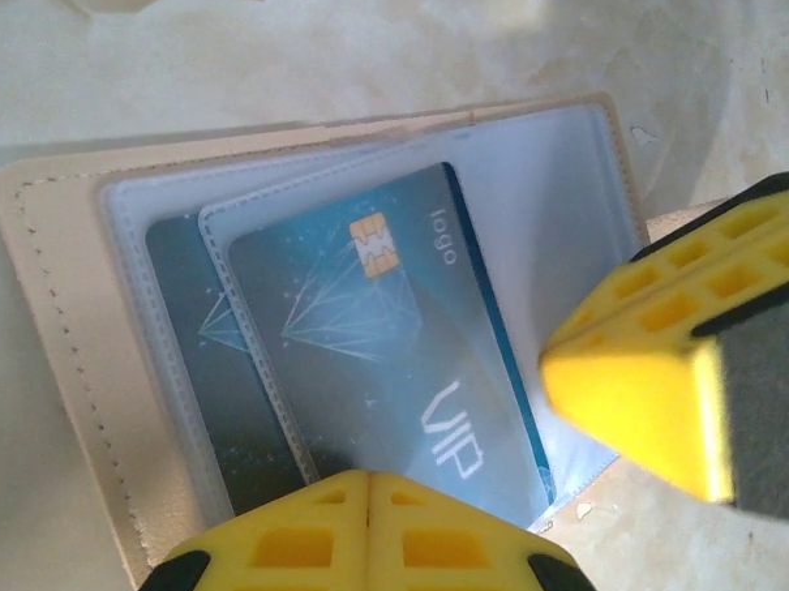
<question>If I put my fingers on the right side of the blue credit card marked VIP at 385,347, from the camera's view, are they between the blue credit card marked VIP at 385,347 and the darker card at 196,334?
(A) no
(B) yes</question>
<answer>A</answer>
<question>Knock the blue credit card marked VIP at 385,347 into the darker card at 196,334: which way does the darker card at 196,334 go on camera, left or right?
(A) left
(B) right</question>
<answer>A</answer>
